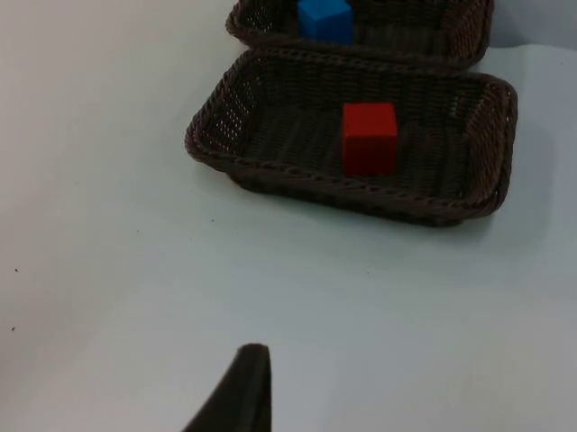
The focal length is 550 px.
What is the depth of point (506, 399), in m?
0.396
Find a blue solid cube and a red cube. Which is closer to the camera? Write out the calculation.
Blue solid cube: pixel (325, 20), depth ≈ 63.6 cm
Red cube: pixel (370, 123), depth ≈ 51.5 cm
Comparison: 51.5 < 63.6
Closer: red cube
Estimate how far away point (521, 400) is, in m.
0.395
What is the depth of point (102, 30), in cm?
78.5
